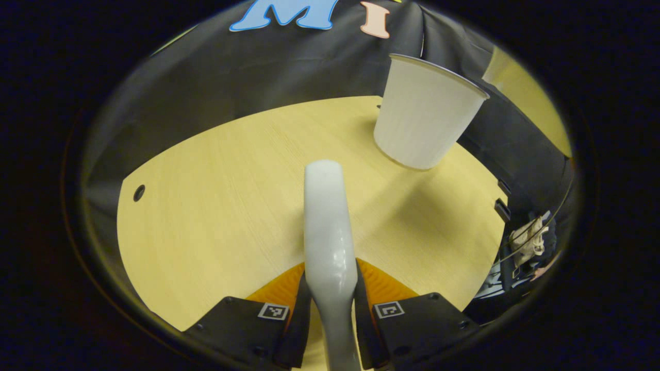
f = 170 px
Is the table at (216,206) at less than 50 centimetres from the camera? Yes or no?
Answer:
Yes.
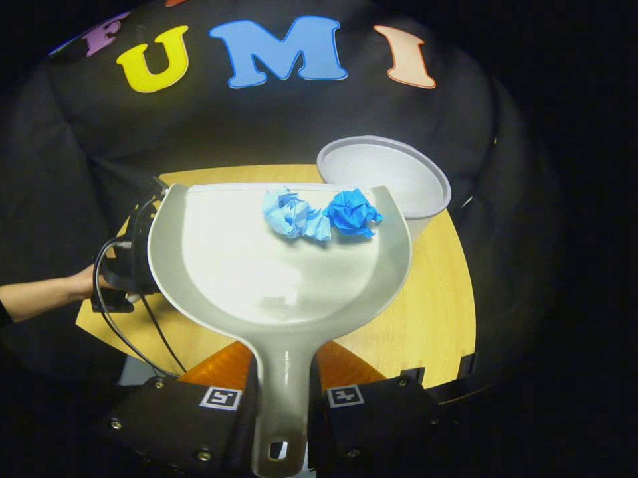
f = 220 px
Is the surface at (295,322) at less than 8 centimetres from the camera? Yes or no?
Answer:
No.
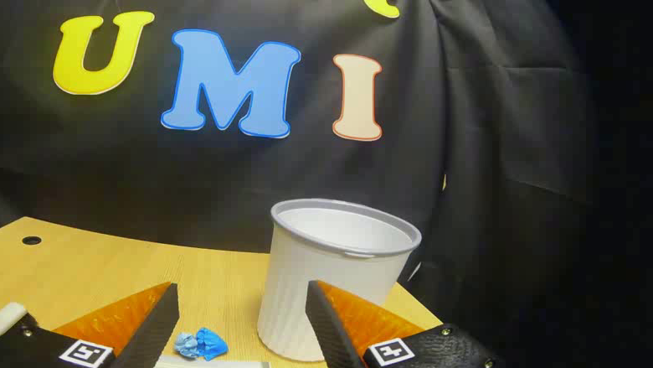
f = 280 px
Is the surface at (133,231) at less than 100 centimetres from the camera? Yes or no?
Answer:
Yes.
